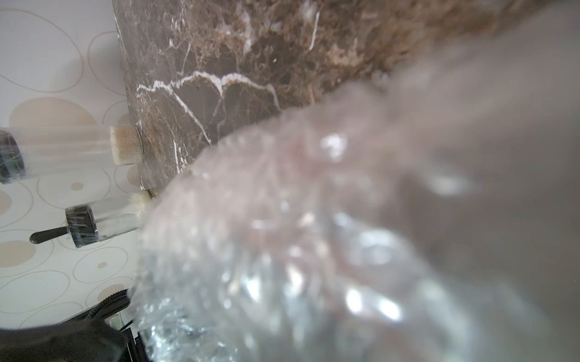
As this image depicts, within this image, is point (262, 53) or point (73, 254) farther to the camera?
point (73, 254)

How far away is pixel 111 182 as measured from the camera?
1.477 ft

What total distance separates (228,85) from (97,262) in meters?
0.624

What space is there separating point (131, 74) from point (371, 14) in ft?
1.191

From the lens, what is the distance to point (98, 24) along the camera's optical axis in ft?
1.115

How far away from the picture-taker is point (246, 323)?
0.105 metres

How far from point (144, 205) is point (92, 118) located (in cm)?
18.6

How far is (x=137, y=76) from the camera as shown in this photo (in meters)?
0.281

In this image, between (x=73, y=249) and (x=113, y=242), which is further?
(x=113, y=242)

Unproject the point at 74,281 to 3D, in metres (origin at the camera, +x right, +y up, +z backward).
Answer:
(-0.516, -0.227, -0.486)

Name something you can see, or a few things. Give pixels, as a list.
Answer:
- wrap (313,251)
- glass jar (125,144)

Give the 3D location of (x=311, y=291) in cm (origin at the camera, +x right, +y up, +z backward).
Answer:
(0.8, -3.6, -7.0)

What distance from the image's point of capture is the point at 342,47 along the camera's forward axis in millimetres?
78

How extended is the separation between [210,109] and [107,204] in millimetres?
319

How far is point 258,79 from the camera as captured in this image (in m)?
0.114

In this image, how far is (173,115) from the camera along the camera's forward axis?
21.4 cm

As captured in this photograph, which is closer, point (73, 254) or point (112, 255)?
point (73, 254)

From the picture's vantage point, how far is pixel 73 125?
0.370 meters
